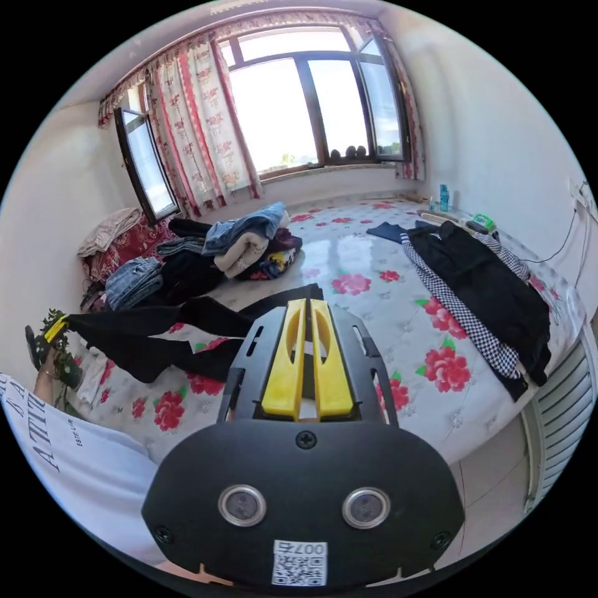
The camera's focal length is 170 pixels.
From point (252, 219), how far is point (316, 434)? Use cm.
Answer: 72.1cm
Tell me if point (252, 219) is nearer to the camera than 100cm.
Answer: Yes
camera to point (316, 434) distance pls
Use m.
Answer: 0.046m
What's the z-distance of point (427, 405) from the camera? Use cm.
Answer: 31.0cm
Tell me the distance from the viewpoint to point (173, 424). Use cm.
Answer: 37.9cm
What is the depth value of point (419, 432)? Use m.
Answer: 0.271m
